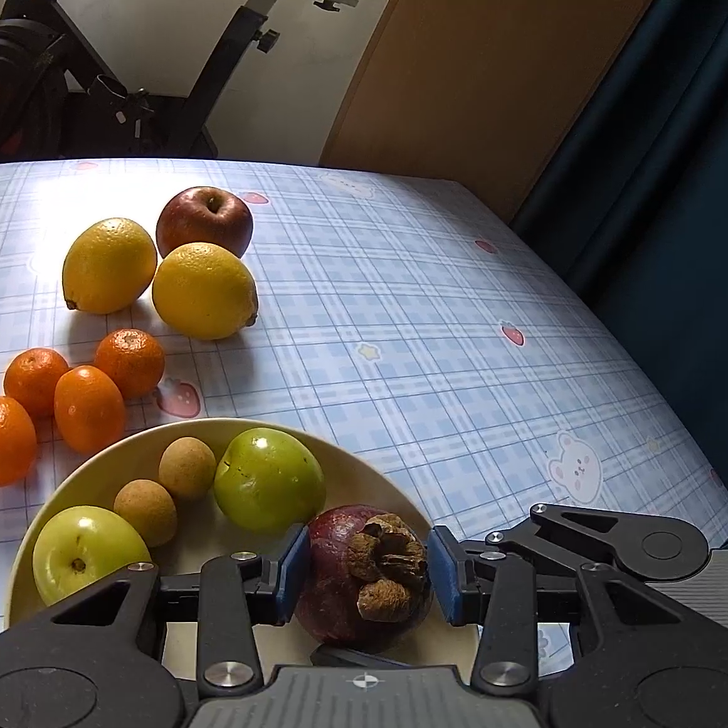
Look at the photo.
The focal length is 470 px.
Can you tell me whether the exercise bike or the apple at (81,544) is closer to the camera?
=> the apple
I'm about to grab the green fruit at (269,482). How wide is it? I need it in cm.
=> 4.7 cm
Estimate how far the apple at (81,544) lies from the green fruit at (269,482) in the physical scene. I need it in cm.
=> 7.8 cm
